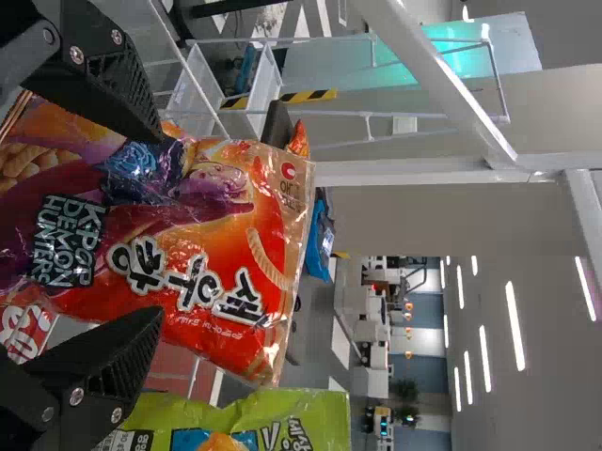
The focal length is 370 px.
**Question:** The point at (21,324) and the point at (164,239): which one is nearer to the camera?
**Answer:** The point at (164,239).

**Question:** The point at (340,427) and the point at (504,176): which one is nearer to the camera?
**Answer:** The point at (340,427).

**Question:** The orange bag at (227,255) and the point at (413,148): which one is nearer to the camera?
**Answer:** The orange bag at (227,255).

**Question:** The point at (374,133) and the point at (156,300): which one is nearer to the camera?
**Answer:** The point at (156,300).

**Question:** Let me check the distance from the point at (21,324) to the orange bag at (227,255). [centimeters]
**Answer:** 15.3 cm.

